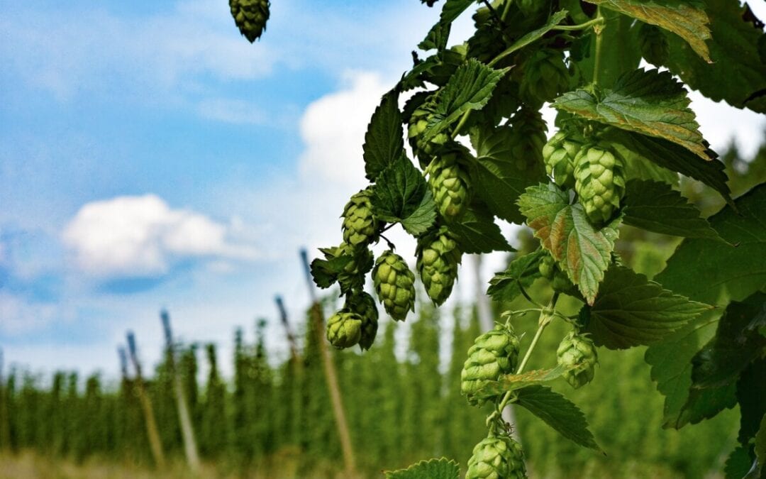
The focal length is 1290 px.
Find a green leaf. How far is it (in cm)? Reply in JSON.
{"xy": [642, 108], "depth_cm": 64.5}
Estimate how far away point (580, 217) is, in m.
0.65
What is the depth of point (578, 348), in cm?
66.6
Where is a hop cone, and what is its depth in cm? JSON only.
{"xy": [599, 181], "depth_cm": 63.2}
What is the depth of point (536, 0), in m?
0.72
